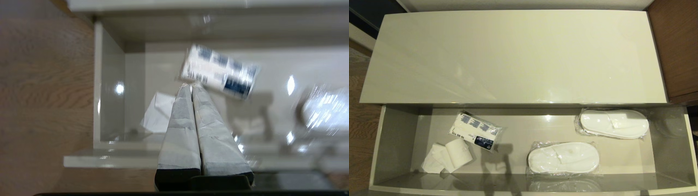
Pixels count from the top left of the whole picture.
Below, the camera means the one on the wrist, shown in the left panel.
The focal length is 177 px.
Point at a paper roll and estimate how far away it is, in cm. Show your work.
Location: (158, 114)
Opposite edges: (151, 132), (164, 93)
Apparent size = √((164 - 151)² + (132 - 93)²) = 41 px
True size ≈ 11.5 cm
Depth = focal length × true size / apparent size = 177 × 11.5 / 41 = 49.6 cm
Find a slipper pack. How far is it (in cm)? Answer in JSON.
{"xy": [324, 108], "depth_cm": 46.3}
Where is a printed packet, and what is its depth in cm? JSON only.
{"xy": [219, 72], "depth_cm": 46.6}
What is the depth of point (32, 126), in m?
0.957
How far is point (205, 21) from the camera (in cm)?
38.0
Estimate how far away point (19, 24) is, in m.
0.990
